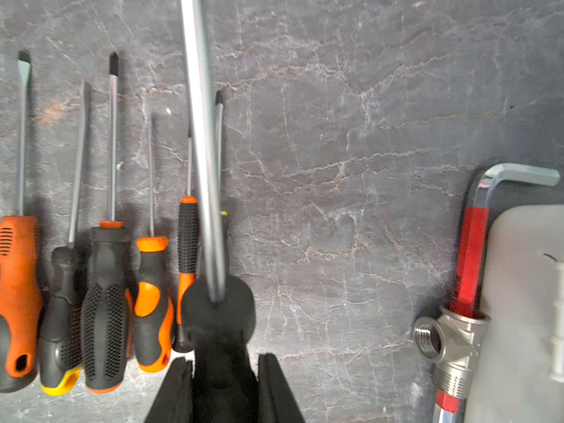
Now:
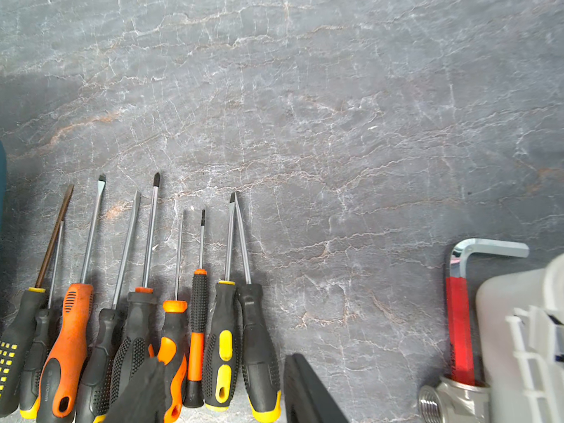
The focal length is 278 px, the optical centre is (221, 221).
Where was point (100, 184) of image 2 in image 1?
[23, 67]
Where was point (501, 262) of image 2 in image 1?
[522, 189]
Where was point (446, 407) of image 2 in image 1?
[447, 339]
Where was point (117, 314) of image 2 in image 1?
[76, 255]
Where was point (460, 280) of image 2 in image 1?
[482, 210]
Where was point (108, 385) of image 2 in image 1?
[77, 339]
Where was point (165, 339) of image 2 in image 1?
[144, 284]
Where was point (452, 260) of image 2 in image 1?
[479, 188]
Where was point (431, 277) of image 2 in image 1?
[450, 206]
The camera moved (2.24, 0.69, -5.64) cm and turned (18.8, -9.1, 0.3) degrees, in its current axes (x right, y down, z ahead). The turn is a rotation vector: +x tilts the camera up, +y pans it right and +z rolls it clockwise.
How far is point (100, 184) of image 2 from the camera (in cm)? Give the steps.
Same point in image 1: (23, 67)
Lens distortion: small, but non-square pixels can throw off triangulation
Depth ≈ 27.6 cm
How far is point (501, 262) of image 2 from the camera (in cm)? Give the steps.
Same point in image 1: (522, 189)
Lens distortion: small
Corrected for the turn = (522, 189) rotated by (-18.8, 9.1, -0.3) degrees = (646, 283)
Shift in x = 646 - 501 = 145 px
Pixels from centre = 646 - 221 = 425 px
Depth = (focal length * move right - pixels from centre * move ahead) / shift = (278 * 2.24 - 425 * (-5.64)) / 145 = (622.72 - (-2397)) / 145 = 3019.72 / 145 = 20.8 cm
